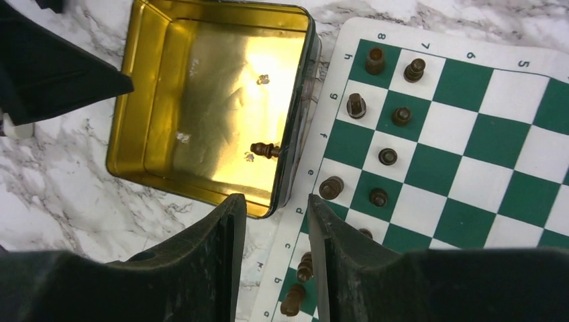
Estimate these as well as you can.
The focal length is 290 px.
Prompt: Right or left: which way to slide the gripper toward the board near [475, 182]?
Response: Right

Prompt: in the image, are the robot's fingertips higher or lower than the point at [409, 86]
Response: Lower

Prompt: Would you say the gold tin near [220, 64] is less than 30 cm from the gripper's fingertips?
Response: Yes

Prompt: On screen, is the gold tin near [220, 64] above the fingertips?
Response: Yes

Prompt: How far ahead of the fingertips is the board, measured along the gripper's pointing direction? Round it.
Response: Around 6 cm

